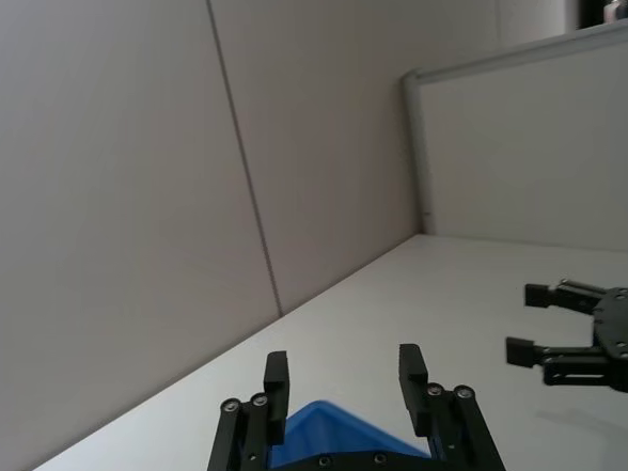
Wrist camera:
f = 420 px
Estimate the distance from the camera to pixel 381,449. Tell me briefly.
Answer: Depth: 12.7 inches.
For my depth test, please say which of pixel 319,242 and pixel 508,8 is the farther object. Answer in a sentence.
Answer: Pixel 508,8 is more distant.
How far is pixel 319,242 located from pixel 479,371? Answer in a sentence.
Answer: My estimate is 14.0 inches.
